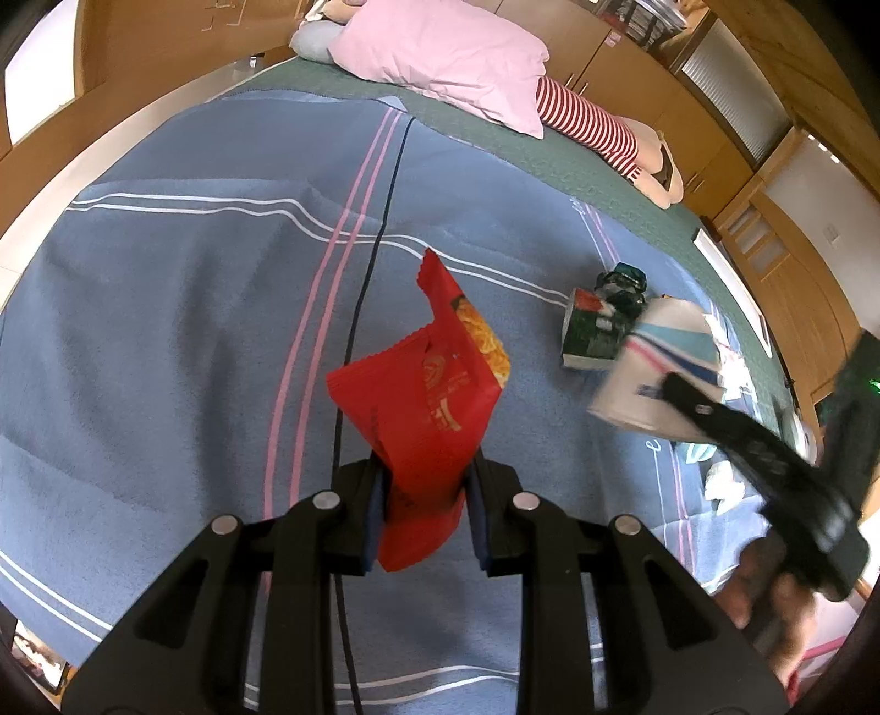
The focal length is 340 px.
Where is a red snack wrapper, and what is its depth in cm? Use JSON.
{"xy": [423, 398], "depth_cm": 9.3}
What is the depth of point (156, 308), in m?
0.162
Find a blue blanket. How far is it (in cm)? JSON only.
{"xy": [175, 329], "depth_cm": 16.2}
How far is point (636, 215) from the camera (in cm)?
61.9
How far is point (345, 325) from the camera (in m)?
0.212
